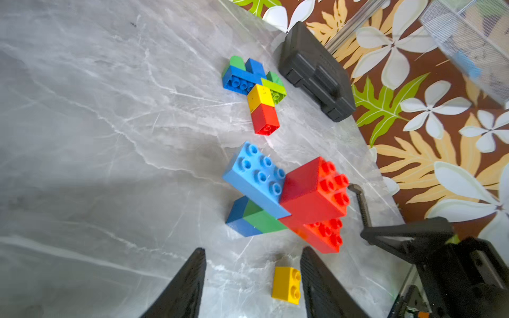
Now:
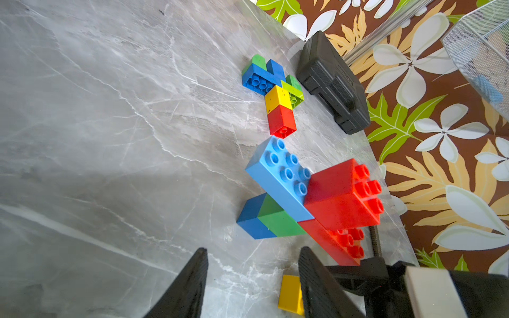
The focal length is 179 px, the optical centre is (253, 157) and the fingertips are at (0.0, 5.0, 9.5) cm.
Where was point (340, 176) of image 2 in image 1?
[309, 175]
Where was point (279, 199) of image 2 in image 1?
[257, 200]
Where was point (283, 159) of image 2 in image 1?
[257, 162]
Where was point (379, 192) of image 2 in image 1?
[347, 186]
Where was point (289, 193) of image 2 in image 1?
[264, 194]
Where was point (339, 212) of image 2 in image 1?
[310, 208]
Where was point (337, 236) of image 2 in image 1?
[315, 228]
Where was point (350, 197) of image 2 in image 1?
[316, 194]
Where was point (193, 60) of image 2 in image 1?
[170, 69]
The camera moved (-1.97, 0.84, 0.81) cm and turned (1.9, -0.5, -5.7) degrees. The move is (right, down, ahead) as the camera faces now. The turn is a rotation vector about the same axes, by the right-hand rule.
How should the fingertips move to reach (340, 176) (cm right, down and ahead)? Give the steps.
In image 1: (309, 175)
Lens distortion: small
With the camera's turn undone = (309, 175) rotated by (-1.9, 0.5, 5.7) degrees = (309, 187)
Parallax in x = 309 − 340 = -31 px
Pixels from centre = 309 − 253 = 56 px
Depth = (focal length × move right − pixels from centre × move ahead) ÷ parallax = (179 × (-1.97) − 56 × 0.81) ÷ (-31) = (-352.63 − 45.36) ÷ (-31) = -397.99 ÷ (-31) = 12.8 cm
Right of the camera = (x − centre x) × depth ÷ focal length = (340 − 253) × 12.8 ÷ 179 = 6.2 cm
Down from the camera = (y − centre y) × depth ÷ focal length = (176 − 157) × 12.8 ÷ 179 = 1.4 cm
Offset = (right, down, depth) − fingertips = (6.2, 1.4, 12.8) − (0.0, 5.0, 9.5) = (6.2, -3.6, 3.3) cm
Between the fingers? no
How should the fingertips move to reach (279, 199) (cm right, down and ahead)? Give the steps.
In image 1: (257, 200)
Lens distortion: small
With the camera's turn undone = (257, 200) rotated by (-1.9, 0.5, 5.7) degrees = (254, 207)
Parallax in x = 254 − 279 = -25 px
Pixels from centre = 254 − 253 = 1 px
Depth = (focal length × move right − pixels from centre × move ahead) ÷ parallax = (179 × (-1.97) − 1 × 0.81) ÷ (-25) = (-352.63 − 0.81) ÷ (-25) = -353.44 ÷ (-25) = 14.1 cm
Right of the camera ≈ 2.1 cm
Down from the camera ≈ 3.1 cm
Offset = (right, down, depth) − fingertips = (2.1, 3.1, 14.1) − (0.0, 5.0, 9.5) = (2.1, -1.9, 4.6) cm
Between the fingers? no
